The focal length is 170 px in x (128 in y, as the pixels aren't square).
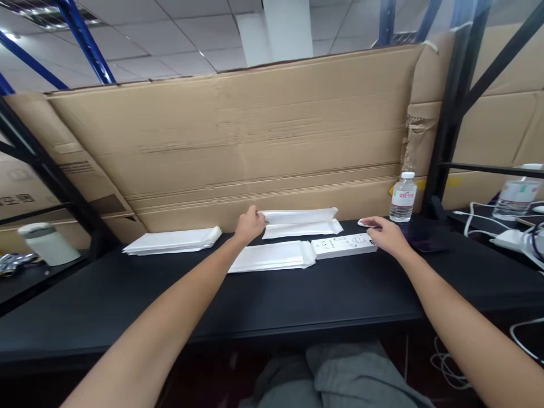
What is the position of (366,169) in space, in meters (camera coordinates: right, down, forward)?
(0.315, -0.149, 0.537)

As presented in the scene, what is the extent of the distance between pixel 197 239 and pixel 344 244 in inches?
17.28

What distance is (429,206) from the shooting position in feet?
1.770

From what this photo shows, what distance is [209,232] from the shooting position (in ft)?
2.043

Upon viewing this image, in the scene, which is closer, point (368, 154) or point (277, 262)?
point (277, 262)

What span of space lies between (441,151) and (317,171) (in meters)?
0.376

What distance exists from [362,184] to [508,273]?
0.432 meters

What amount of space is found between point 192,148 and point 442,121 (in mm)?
723

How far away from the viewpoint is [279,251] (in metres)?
0.457

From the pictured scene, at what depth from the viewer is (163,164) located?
584 millimetres

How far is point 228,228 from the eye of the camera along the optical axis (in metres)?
0.645

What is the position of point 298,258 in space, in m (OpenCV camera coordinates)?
(0.065, 0.174, 0.421)

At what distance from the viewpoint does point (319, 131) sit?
1.645 ft

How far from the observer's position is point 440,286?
0.244 m

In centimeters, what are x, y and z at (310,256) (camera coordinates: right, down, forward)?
(9.6, 16.7, 41.8)

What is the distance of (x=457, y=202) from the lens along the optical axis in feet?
1.814

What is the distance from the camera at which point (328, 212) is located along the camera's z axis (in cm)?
54.9

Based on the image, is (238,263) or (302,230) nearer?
(238,263)

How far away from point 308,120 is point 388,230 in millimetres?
443

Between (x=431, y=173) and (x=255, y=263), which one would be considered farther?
(x=431, y=173)

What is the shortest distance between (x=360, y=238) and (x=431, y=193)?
0.358 m
